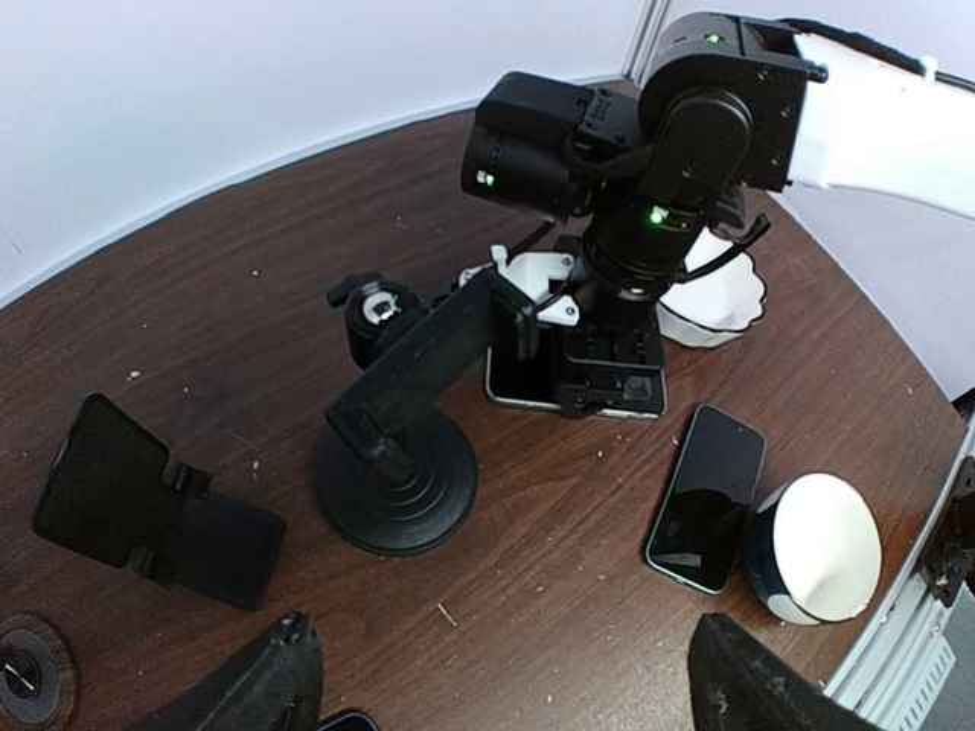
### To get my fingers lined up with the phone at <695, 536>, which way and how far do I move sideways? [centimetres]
14.1 centimetres right

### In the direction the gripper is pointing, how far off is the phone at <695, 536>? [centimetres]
21.1 centimetres

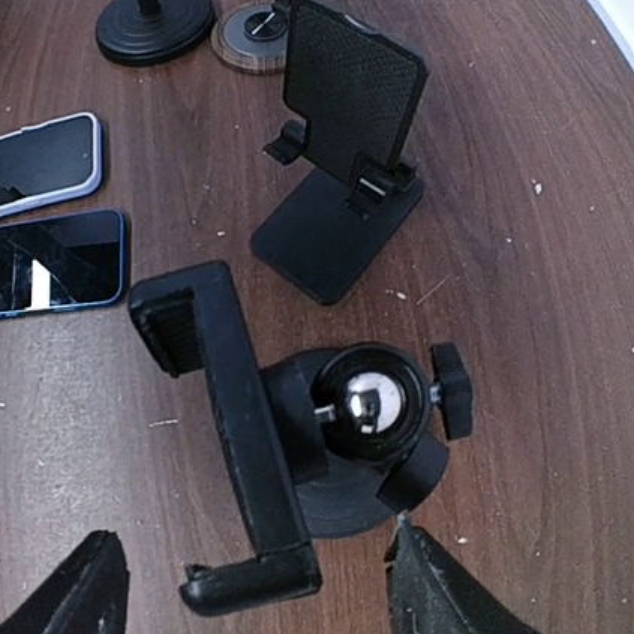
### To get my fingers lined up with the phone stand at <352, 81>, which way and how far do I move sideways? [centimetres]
4.3 centimetres right

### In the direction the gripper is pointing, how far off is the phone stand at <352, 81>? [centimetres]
16.2 centimetres

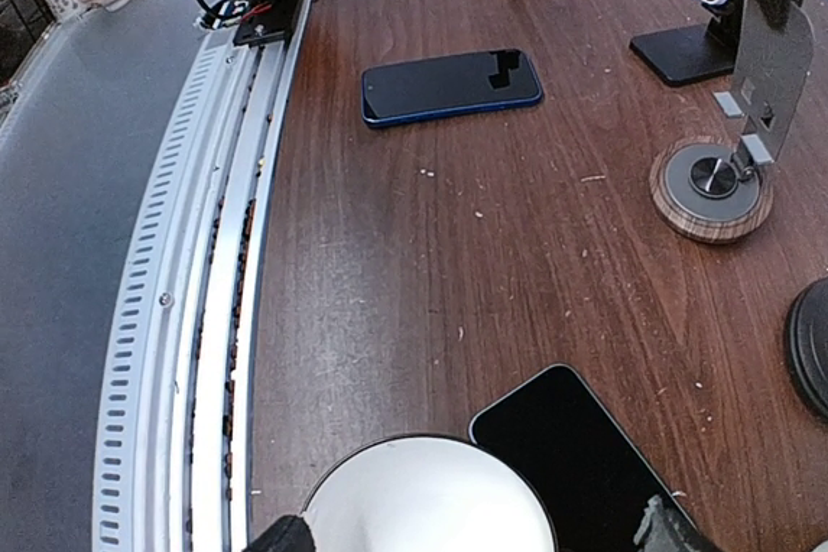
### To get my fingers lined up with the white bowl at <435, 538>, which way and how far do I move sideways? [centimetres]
1.6 centimetres left

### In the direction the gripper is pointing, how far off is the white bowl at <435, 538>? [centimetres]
6.5 centimetres

